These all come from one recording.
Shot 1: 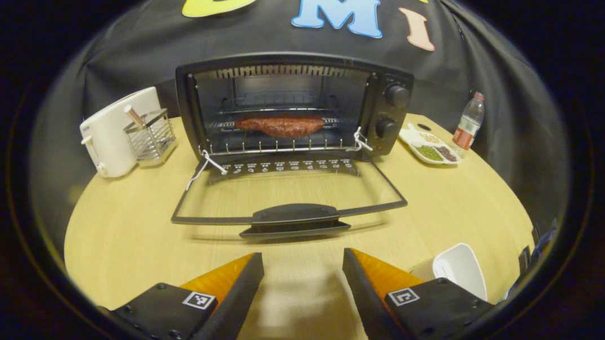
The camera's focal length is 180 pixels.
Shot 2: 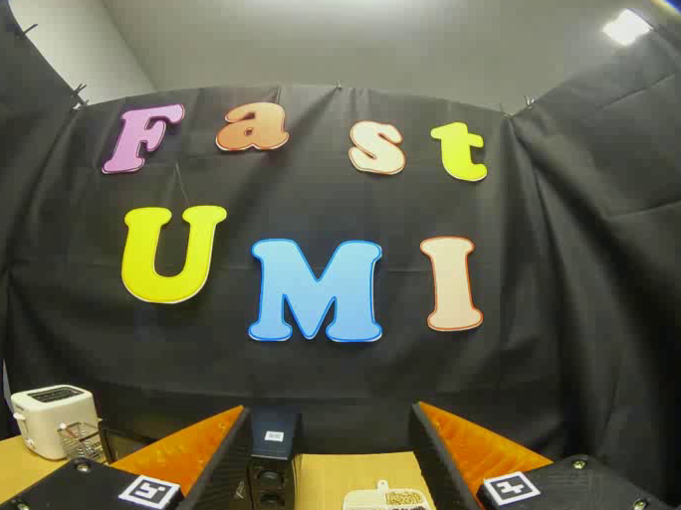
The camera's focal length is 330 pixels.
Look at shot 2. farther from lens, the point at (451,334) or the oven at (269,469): point at (451,334)
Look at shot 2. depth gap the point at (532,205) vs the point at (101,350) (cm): 24.1
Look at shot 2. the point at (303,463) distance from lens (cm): 61.1
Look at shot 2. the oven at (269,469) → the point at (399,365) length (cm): 49.4
